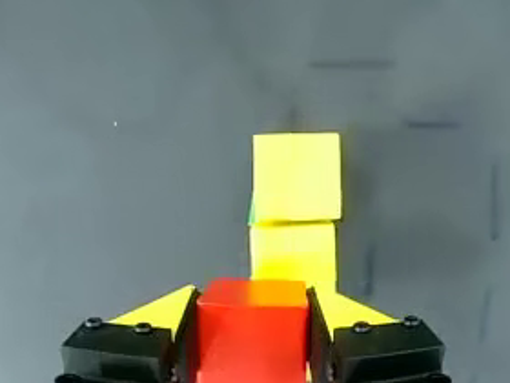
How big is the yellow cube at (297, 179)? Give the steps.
Real size: about 3.0 cm
Endpoints: (297, 134), (297, 221)
Apparent size = 221 - 134 = 87 px
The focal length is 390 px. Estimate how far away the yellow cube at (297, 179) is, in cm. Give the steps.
Distance from the camera = focal length * real size / apparent size = 390 * 3.0 / 87 = 13.4 cm
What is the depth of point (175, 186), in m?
0.23
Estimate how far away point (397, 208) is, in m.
0.21
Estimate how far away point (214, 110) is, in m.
0.23
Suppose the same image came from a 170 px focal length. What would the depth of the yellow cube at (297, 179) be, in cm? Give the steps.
Distance from the camera = focal length * real size / apparent size = 170 * 3.0 / 87 = 5.9 cm
